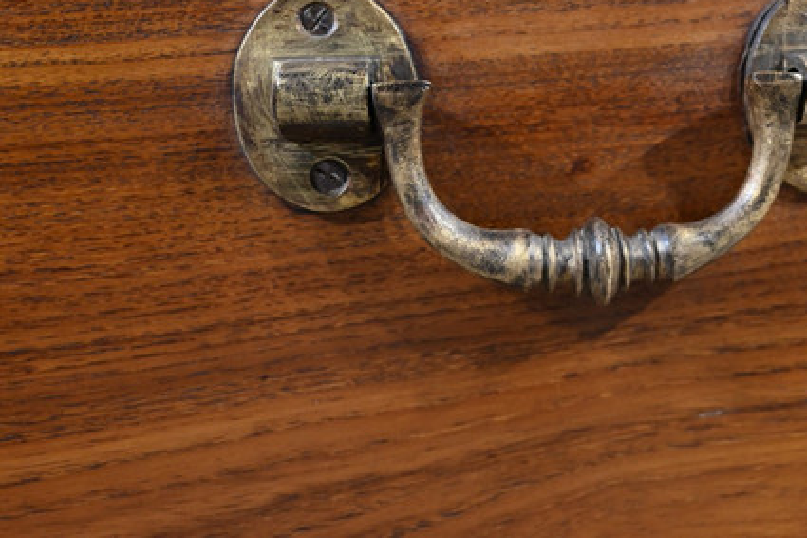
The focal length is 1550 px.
how about the brass drop handle @ (x=382, y=99), is it farther than 0.2 m from the camera
True or false?
Answer:
True.
How far is it from the brass drop handle @ (x=382, y=99) over to the brass mounting plate @ (x=325, y=44)? Tell me briefly.
Answer:
My estimate is 0.023 m.
Estimate depth: the brass mounting plate @ (x=325, y=44). Tell me briefly.
Answer:
0.310 m from the camera.
Please tell me the depth of the curved metal handle @ (x=597, y=236) as seen from the camera. Tell me briefly.
Answer:
Estimated at 0.303 m.
If I'm looking through this camera, how far away is the surface at (x=209, y=388)? Tell me briefly.
Answer:
0.323 m.
How far are the surface at (x=731, y=411) and the curved metal handle @ (x=597, y=236) from each other? Tell me briefly.
Answer:
0.065 m or so.
depth from camera for the surface at (x=731, y=411)
Tell me briefly.
Answer:
Roughly 0.344 m from the viewpoint.
Kindly provide the distance between the surface at (x=209, y=388) and the surface at (x=280, y=177). Tell me briefly.
Answer:
Close to 0.048 m.
